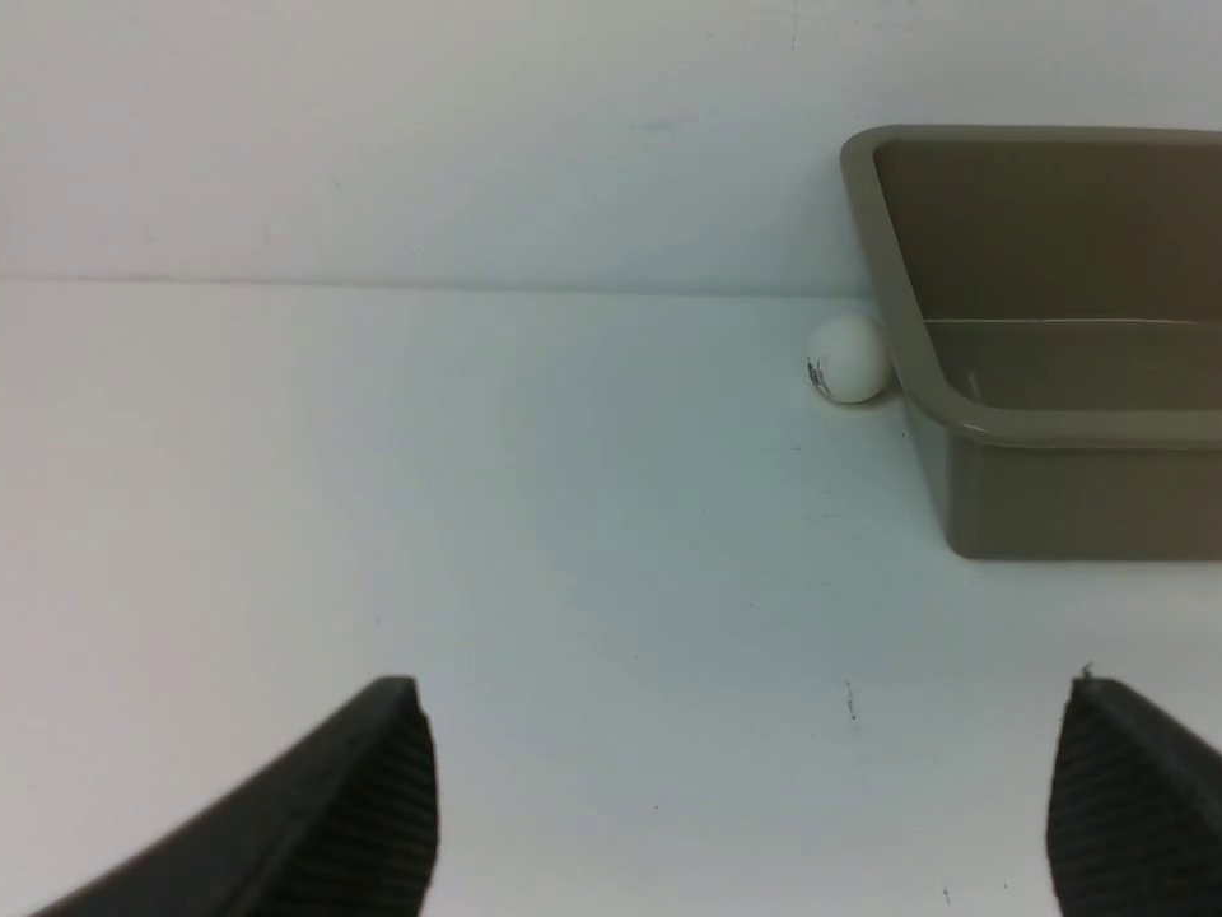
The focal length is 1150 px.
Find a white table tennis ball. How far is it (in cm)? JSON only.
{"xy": [847, 341], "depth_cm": 50.7}
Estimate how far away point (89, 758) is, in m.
0.364
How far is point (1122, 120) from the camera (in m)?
0.546
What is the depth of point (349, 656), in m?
0.401
